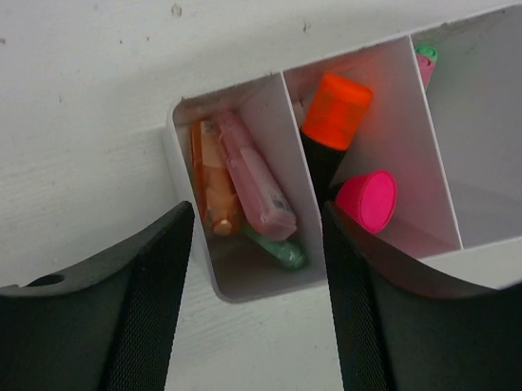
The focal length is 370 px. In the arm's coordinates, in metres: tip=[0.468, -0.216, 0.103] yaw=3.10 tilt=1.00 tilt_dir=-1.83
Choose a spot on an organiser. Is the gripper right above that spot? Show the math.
Organiser: at (473, 147)
Going straight down, the gripper lands at: (239, 224)
Offset right in the image ~ 0.113 m
Offset up in the image ~ 0.039 m
Image right, in the arm's axes = (cos(yaw), sin(yaw)) = (cos(3.10), sin(3.10)) = (-0.999, 0.042)
Image up, in the arm's axes = (-sin(yaw), cos(yaw)) = (-0.042, -0.999)
Move = offset right * image right + offset up * image up = 0.113 * (-0.999, 0.042) + 0.039 * (-0.042, -0.999) = (-0.115, -0.034) m
Target = tip + move = (0.468, -0.216) + (-0.115, -0.034) = (0.353, -0.250) m
Distance to move = sqrt((-0.115)**2 + (-0.034)**2) = 0.120 m
Lined up (within 0.02 m)? 0.120 >= 0.02, so no
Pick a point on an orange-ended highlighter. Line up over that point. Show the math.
Orange-ended highlighter: at (340, 103)
Going straight down, the gripper lands at: (239, 224)
Offset right in the image ~ 0.046 m
Offset up in the image ~ 0.058 m
Image right, in the arm's axes = (cos(yaw), sin(yaw)) = (cos(3.10), sin(3.10)) = (-0.999, 0.042)
Image up, in the arm's axes = (-sin(yaw), cos(yaw)) = (-0.042, -0.999)
Move = offset right * image right + offset up * image up = 0.046 * (-0.999, 0.042) + 0.058 * (-0.042, -0.999) = (-0.048, -0.056) m
Target = tip + move = (0.468, -0.216) + (-0.048, -0.056) = (0.420, -0.272) m
Distance to move = sqrt((-0.048)**2 + (-0.056)**2) = 0.074 m
Already lined up (within 0.02 m)? 0.074 >= 0.02, so no
